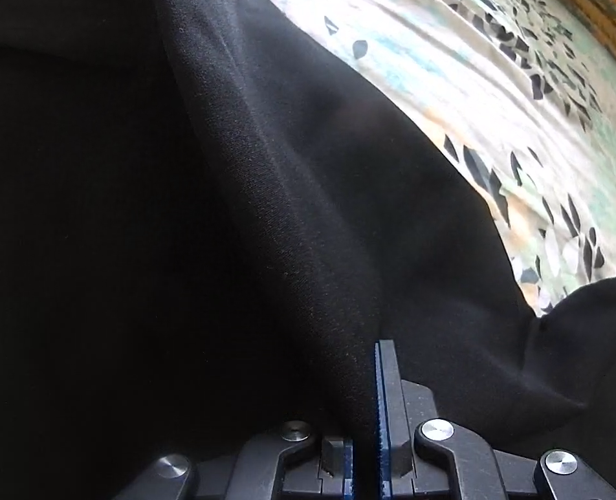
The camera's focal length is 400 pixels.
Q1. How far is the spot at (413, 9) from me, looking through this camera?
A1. Roughly 0.308 m.

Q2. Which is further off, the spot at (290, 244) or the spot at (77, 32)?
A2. The spot at (77, 32).

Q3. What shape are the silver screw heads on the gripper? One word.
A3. Round

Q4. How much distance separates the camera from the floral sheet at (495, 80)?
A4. Roughly 0.332 m.

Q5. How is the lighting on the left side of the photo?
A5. The left side is very dark, with little detail visible.

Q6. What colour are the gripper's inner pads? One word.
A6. Blue

